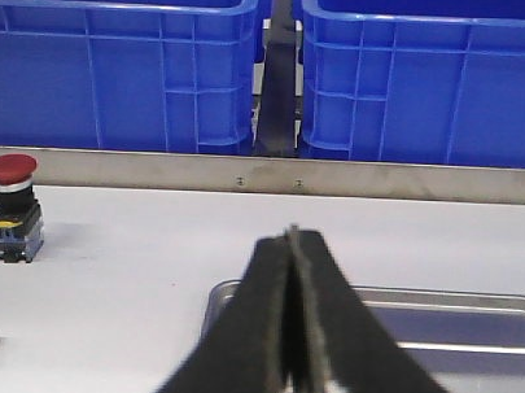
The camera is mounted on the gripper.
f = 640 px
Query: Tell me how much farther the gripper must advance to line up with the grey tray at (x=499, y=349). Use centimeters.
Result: 23.2
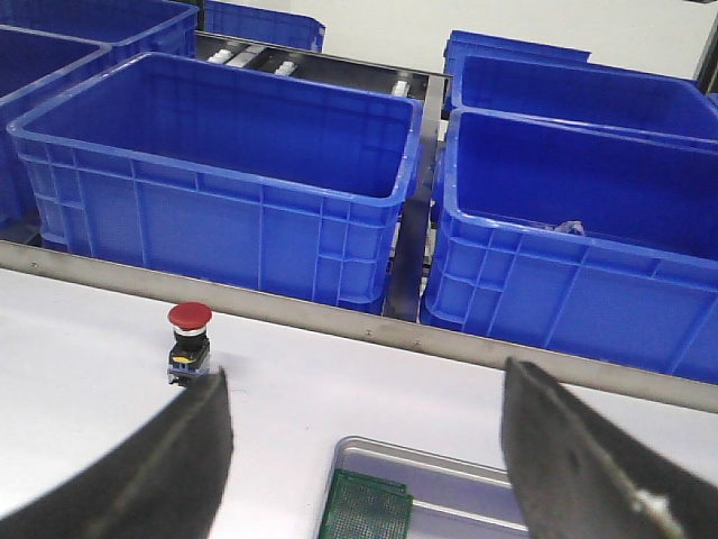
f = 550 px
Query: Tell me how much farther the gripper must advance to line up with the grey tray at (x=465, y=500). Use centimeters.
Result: 26.0
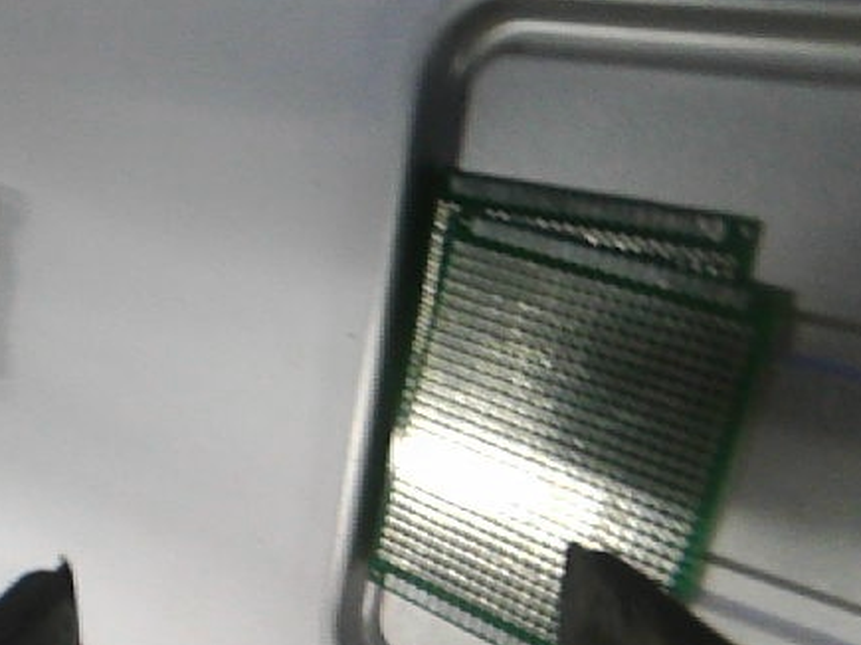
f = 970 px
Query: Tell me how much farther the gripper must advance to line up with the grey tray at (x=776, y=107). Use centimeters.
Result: 6.6
